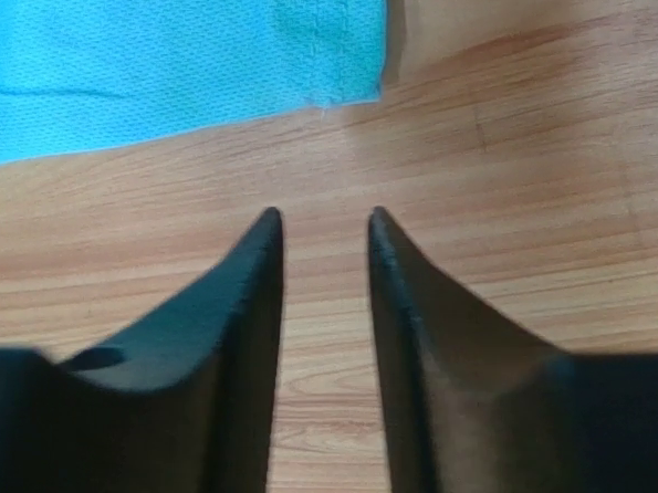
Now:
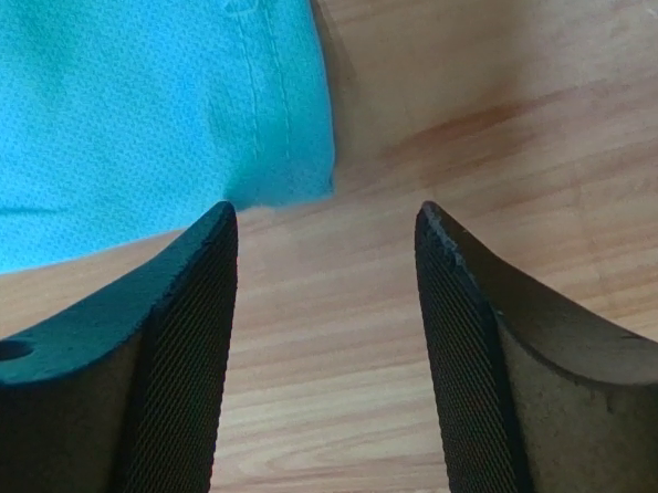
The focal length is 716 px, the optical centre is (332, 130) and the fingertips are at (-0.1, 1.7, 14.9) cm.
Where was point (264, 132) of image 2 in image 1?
[323, 31]
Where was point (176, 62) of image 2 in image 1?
out of view
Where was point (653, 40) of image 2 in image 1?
out of view
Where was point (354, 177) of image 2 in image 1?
[403, 89]
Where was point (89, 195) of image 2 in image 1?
[155, 83]
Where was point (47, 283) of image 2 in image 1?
[107, 174]
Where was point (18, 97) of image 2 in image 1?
out of view
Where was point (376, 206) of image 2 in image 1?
[421, 119]
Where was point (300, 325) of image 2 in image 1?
[338, 239]
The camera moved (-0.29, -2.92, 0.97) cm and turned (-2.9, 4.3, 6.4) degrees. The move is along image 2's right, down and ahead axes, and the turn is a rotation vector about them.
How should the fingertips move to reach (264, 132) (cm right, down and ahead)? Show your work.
In image 1: (323, 31)
Lens distortion: small
Corrected for the turn = (323, 31) rotated by (2.9, -4.3, -6.4) degrees = (256, -2)
Parallax in y = -2 − 132 = -134 px
Pixels from centre = -2 − 130 = -132 px
Depth = (focal length × move down − pixels from centre × move ahead) / parallax = (716 × (-2.92) − (-132) × 0.97) / (-134) = (-2090.72 − (-128.04)) / (-134) = -1962.68 / (-134) = 14.6 cm
Right of the camera = (x − centre x) × depth / focal length = (264 − 332) × 14.6 / 716 = -1.4 cm
Down from the camera = (y − centre y) × depth / focal length = (132 − 130) × 14.6 / 716 = 0.0 cm
Offset = (right, down, depth) − fingertips = (-1.4, 0.0, 14.6) − (-0.1, 1.7, 14.9) = (-1.3, -1.7, -0.3) cm
Would the fingertips close on that exact spot? maybe
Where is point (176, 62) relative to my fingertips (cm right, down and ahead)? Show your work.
In image 1: out of view, so can't triangulate
Depth ≈ 14.8 cm
Right of the camera = (x − centre x) × depth / focal length = (176 − 332) × 14.8 / 716 = -3.2 cm
Down from the camera = (y − centre y) × depth / focal length = (62 − 130) × 14.8 / 716 = -1.4 cm
Offset = (right, down, depth) − fingertips = (-3.2, -1.4, 14.8) − (-0.1, 1.7, 14.9) = (-3.1, -3.1, -0.1) cm
Would the fingertips close on that exact spot? no
